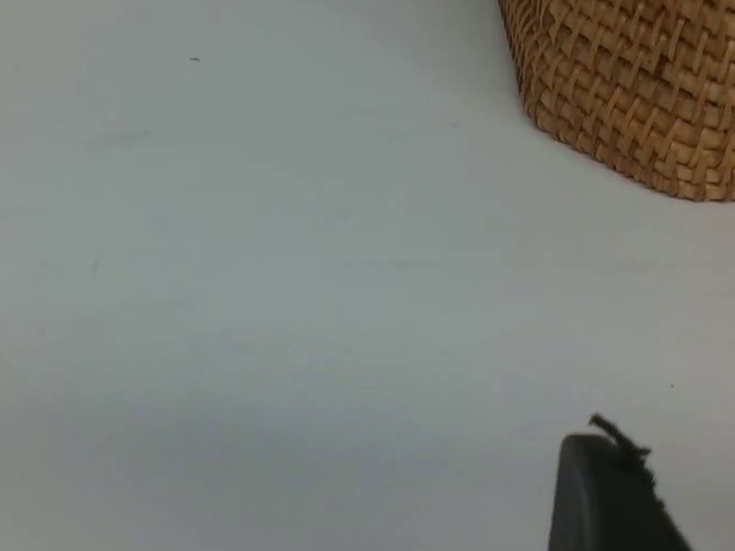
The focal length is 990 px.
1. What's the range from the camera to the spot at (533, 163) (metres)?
About 0.333 metres.
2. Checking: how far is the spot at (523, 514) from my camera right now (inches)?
Roughly 9.4 inches.
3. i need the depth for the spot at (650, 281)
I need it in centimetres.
Looks like 29.9 centimetres.
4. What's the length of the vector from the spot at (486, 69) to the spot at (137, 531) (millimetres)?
About 220 millimetres, straight-line.
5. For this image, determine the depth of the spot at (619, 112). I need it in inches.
12.5 inches.
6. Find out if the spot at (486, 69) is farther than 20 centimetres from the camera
Yes.
